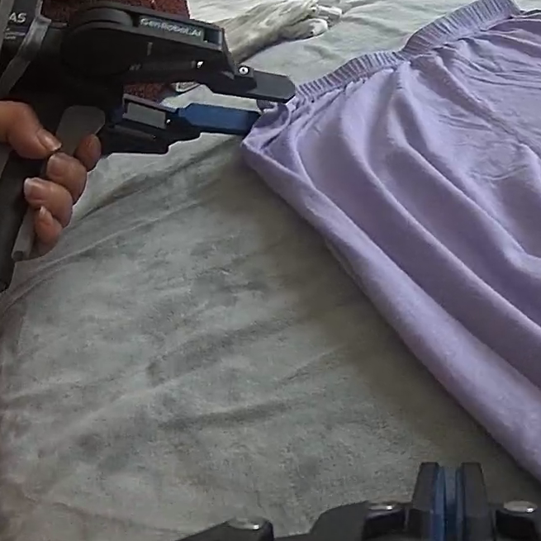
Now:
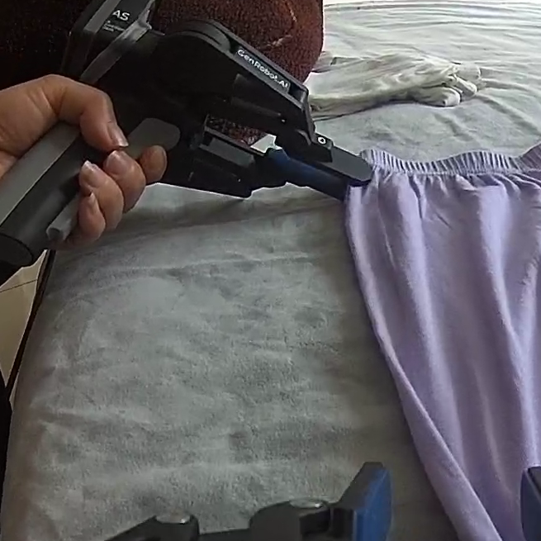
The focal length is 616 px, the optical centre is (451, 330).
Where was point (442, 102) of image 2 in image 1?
[310, 32]
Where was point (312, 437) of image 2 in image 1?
[211, 346]
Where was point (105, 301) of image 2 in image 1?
[35, 298]
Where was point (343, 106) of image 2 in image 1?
hidden
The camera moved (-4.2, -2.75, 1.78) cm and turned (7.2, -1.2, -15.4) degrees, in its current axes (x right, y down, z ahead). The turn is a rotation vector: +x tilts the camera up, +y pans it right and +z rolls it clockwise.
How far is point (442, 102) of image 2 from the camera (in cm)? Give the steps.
Match in image 1: (310, 32)
Lens distortion: too large to triangulate
Depth ≈ 52.8 cm
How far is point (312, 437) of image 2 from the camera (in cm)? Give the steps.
Match in image 1: (211, 346)
Lens distortion: too large to triangulate
Depth ≈ 21.0 cm
